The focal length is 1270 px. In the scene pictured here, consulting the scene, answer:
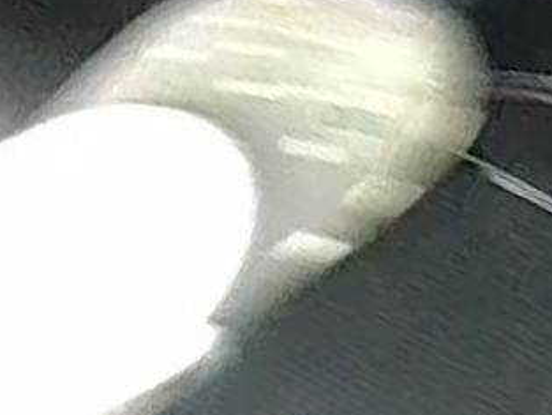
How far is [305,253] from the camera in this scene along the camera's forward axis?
0.453 m

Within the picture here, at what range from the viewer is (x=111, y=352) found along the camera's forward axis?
40.2cm

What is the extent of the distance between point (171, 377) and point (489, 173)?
0.765 ft

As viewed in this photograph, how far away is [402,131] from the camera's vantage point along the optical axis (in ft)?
1.501

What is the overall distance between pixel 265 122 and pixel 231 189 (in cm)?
6.0

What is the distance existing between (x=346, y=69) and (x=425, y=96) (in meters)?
0.031

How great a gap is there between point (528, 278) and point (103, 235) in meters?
0.238

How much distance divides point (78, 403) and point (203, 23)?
150 mm

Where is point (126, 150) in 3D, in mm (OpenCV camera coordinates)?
(-48, -18, 411)

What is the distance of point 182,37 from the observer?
0.465 m

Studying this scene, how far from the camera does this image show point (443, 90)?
1.503ft

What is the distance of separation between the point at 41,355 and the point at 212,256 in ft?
0.210

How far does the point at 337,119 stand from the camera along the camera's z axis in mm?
452

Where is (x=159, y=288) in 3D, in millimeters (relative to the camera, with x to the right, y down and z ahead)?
(-37, 26, 402)

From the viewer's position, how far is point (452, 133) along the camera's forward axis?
0.465 m

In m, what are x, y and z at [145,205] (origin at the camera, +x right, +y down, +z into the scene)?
(-0.042, -0.001, 0.408)

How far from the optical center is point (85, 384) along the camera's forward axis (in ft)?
1.312

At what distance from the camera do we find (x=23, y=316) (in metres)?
0.411
